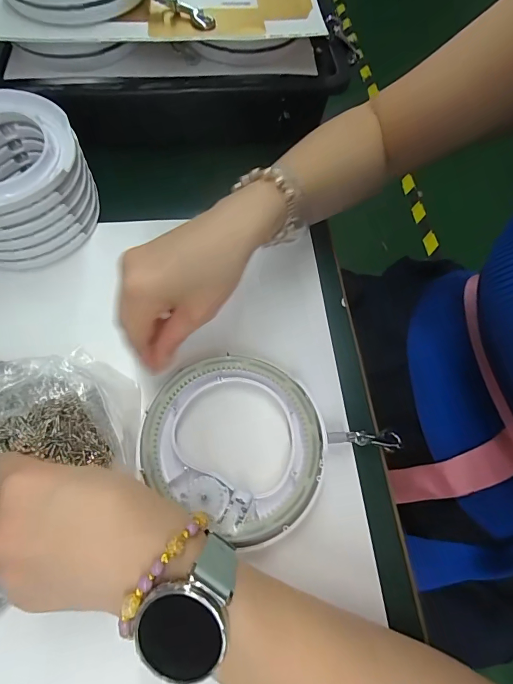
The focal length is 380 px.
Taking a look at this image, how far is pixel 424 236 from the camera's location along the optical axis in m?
1.314

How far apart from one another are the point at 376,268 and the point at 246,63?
108.8 centimetres

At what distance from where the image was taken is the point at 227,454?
0.287 metres

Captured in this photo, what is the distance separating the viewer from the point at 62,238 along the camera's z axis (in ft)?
1.051

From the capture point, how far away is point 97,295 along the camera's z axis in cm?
41.3

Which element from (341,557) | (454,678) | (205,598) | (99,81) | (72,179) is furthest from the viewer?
(99,81)

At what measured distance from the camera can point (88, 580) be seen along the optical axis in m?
0.182

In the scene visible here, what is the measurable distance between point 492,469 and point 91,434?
32.4 centimetres

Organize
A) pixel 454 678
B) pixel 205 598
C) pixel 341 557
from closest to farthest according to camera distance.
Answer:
pixel 205 598 < pixel 454 678 < pixel 341 557

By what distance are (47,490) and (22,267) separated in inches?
9.05

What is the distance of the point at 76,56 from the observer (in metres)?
0.317

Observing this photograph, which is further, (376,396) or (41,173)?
(376,396)

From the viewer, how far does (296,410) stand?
284 mm

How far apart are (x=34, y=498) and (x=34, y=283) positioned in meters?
0.262

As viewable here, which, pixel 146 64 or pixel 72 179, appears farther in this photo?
pixel 146 64

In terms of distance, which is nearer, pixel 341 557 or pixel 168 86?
pixel 341 557

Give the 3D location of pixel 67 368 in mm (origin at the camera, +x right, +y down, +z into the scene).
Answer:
(-142, 19, 274)

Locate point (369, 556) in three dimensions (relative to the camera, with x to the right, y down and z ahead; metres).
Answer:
(0.072, 0.139, 0.262)

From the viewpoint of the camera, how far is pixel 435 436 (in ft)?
1.185

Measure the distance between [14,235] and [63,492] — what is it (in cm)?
22.2

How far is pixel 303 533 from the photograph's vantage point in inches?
10.66

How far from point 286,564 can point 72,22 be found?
1.537ft

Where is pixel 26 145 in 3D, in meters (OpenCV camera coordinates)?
(-0.216, -0.184, 0.325)
